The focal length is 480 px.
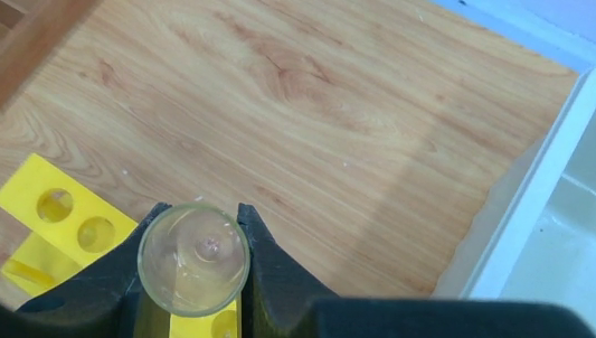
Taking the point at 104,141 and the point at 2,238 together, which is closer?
the point at 2,238

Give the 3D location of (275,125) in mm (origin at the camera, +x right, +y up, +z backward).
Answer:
(-21, 37, -415)

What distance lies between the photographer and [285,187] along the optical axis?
39.6cm

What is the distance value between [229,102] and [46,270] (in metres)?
0.200

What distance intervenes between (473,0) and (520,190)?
301mm

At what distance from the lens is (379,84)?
447 millimetres

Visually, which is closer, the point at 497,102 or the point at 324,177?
the point at 324,177

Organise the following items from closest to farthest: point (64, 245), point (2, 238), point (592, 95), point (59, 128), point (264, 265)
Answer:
point (264, 265) < point (64, 245) < point (592, 95) < point (2, 238) < point (59, 128)

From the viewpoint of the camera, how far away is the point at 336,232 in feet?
1.278

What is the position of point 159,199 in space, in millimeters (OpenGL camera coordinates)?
(-111, -25, -374)

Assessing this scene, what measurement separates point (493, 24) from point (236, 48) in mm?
254

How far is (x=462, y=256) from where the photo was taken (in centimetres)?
35.6

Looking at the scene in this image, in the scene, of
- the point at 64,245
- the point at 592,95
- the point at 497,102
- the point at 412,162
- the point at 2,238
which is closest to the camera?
the point at 64,245

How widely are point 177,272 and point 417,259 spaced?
320mm

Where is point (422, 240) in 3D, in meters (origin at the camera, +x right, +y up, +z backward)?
(0.095, -0.056, -0.399)

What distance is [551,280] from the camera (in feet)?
1.316

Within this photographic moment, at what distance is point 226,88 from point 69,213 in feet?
0.620

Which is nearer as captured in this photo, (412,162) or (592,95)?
(592,95)

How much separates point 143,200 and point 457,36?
1.088 ft

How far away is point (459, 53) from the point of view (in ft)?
1.553

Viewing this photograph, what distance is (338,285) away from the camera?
1.229 feet

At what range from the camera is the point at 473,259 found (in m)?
0.316

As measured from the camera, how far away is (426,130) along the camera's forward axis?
0.437 m
